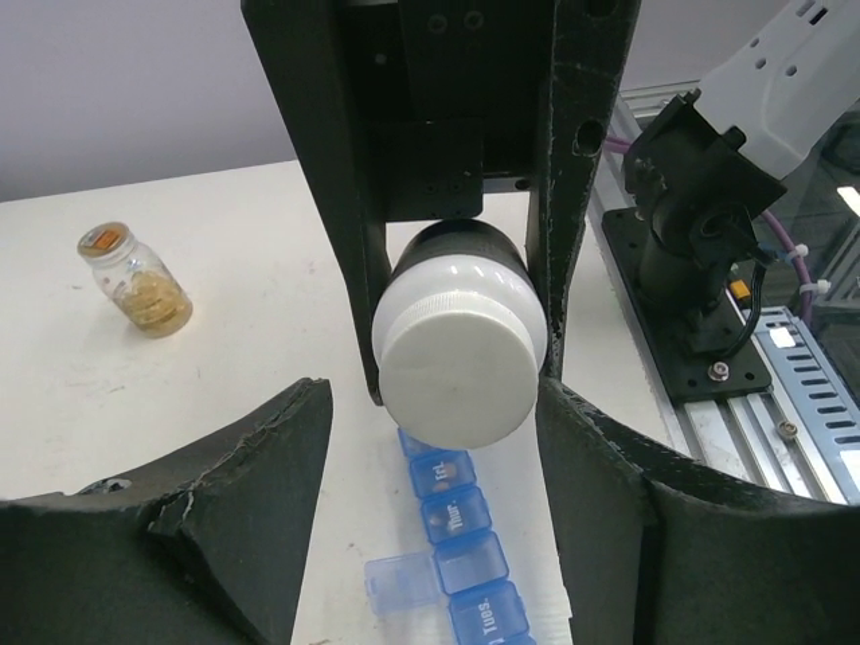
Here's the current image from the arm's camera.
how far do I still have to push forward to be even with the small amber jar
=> 0.210 m
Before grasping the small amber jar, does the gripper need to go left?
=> Yes
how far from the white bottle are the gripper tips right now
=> 0.034 m
